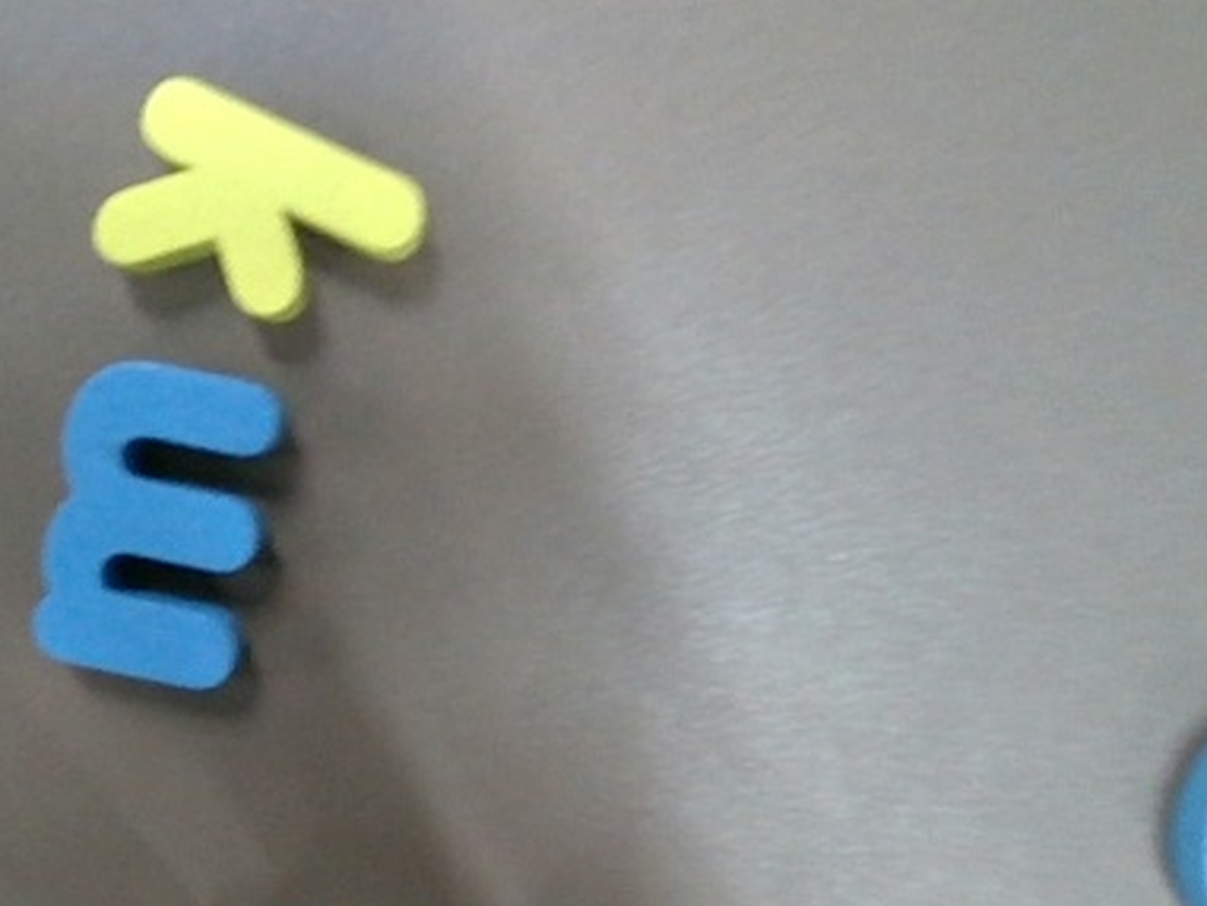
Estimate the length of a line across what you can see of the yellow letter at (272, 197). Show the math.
Real size ≈ 2.0 cm
Opposite edges: (231, 295), (301, 129)
Apparent size = sqrt((301 - 231)^2 + (295 - 129)^2) = 180 px
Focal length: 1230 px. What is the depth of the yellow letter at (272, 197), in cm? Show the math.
Distance = focal length * real size / apparent size = 1230 * 2.0 / 180 = 13.7 cm
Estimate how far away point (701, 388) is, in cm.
14.6
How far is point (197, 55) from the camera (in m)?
0.144
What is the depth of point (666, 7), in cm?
14.2
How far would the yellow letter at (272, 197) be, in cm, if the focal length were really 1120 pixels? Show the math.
Distance = focal length * real size / apparent size = 1120 * 2.0 / 180 = 12.4 cm
